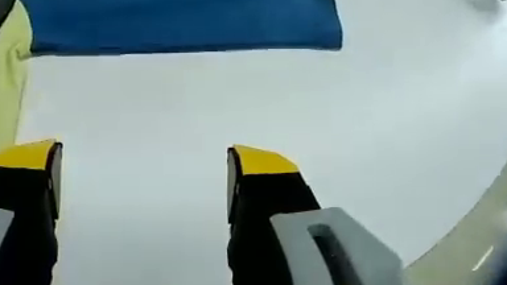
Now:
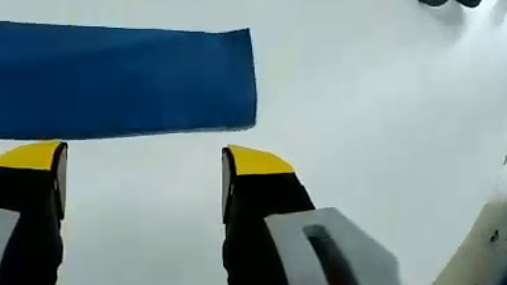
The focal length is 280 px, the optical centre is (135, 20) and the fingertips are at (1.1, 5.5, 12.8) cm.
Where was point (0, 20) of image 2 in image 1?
out of view
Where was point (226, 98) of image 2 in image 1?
[317, 28]
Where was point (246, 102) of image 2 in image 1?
[334, 31]
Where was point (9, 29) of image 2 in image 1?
out of view
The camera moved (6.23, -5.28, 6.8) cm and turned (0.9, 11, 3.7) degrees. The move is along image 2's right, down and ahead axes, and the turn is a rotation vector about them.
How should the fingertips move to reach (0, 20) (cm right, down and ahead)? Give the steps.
In image 1: out of view, so can't triangulate
Depth ~ 27.8 cm
Right of the camera ~ -14.6 cm
Down from the camera ~ -0.1 cm
Offset = (right, down, depth) - fingertips = (-14.6, -0.1, 27.8) - (1.1, 5.5, 12.8) = (-15.7, -5.6, 15.0) cm
Is that point where the fingertips would close? no
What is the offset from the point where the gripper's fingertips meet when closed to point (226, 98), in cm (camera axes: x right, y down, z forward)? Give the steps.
In image 1: (317, 28)
Lens distortion: too large to triangulate
Depth ~ 18.9 cm
Right of the camera ~ 6.6 cm
Down from the camera ~ 5.6 cm
Offset = (right, down, depth) - fingertips = (6.6, 5.6, 18.9) - (1.1, 5.5, 12.8) = (5.5, 0.1, 6.1) cm
Is that point where the fingertips would close? no
